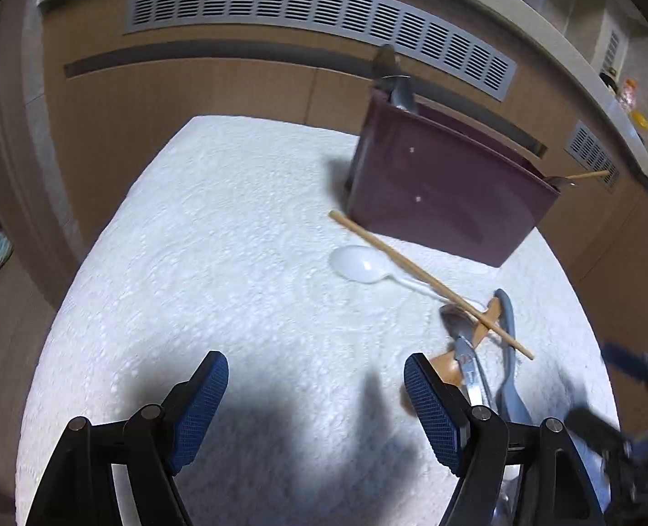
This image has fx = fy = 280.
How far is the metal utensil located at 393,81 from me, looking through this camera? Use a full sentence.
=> In camera coordinates, the metal utensil located at 393,81 has a depth of 19.5 cm.
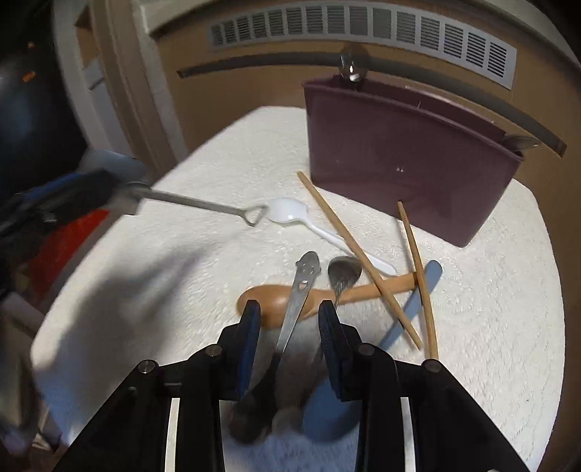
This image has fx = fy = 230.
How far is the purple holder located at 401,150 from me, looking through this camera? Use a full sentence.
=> In camera coordinates, the purple holder located at 401,150 has a depth of 15.2 cm.
